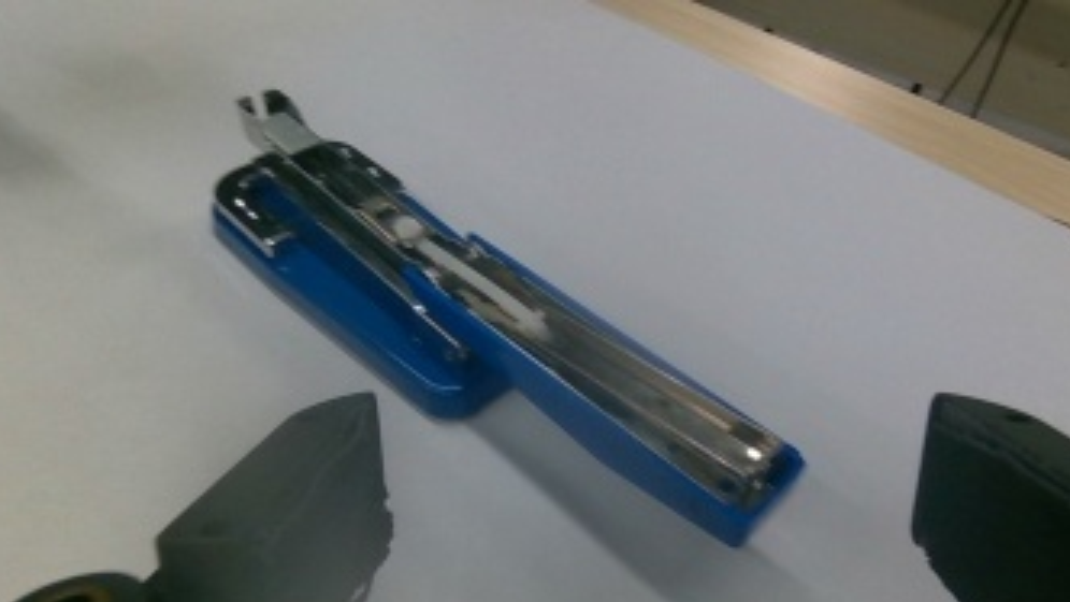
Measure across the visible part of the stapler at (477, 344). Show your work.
Physical span ≈ 4.8 cm
Opposite edges: (430, 413), (530, 270)
Apparent span = √((530 − 430)² + (413 − 270)²) = 174 px
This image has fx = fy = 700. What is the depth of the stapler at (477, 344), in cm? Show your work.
Distance from the camera = focal length × physical span / apparent span = 700 × 4.8 / 174 = 19.3 cm
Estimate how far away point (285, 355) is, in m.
0.209
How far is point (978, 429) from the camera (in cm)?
8.7
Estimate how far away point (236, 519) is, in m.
0.067
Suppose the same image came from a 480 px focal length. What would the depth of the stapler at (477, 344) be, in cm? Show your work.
Distance from the camera = focal length × physical span / apparent span = 480 × 4.8 / 174 = 13.2 cm
